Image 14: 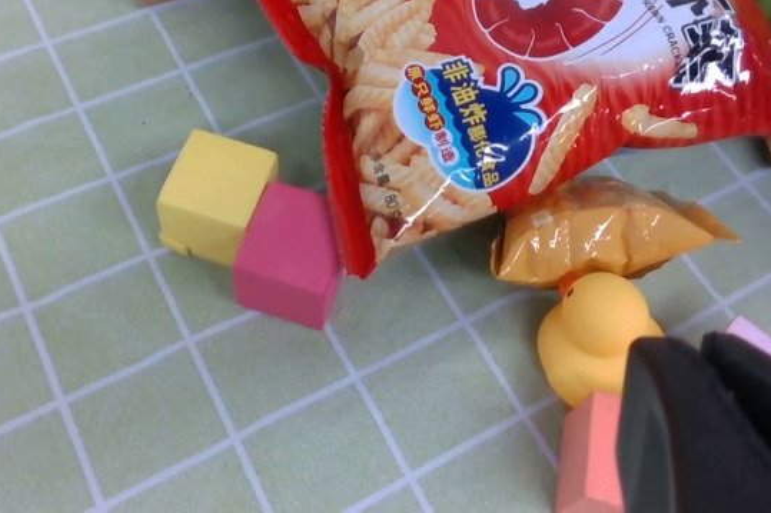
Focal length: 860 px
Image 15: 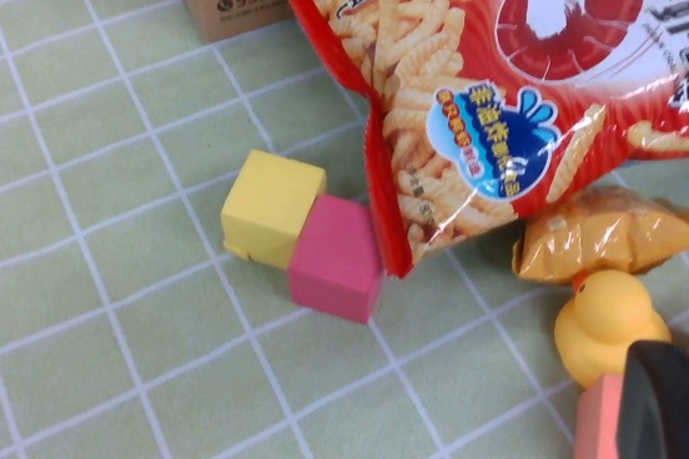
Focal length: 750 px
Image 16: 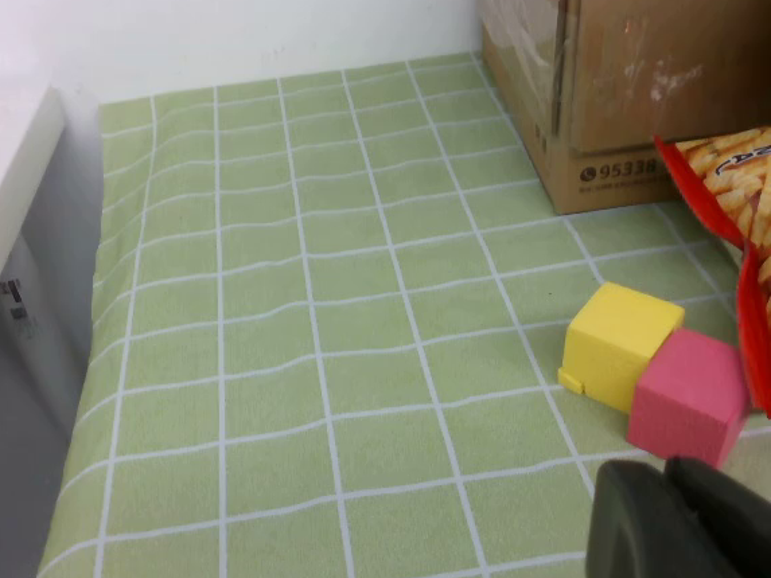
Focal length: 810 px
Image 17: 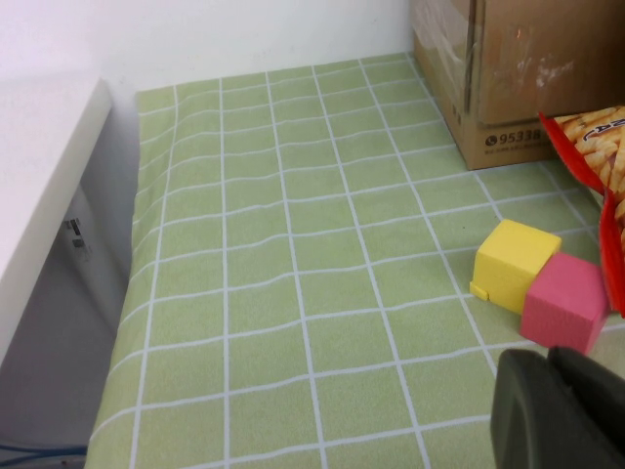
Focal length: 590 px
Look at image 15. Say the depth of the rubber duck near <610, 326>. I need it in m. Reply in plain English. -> Looking through the camera, the rubber duck near <610, 326> is about 0.31 m away.
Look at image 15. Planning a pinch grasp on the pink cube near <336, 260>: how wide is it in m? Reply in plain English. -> Edge to edge, the pink cube near <336, 260> spans 0.04 m.
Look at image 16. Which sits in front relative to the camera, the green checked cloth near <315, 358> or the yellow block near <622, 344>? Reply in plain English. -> Of the green checked cloth near <315, 358> and the yellow block near <622, 344>, the lower depth value goes to the yellow block.
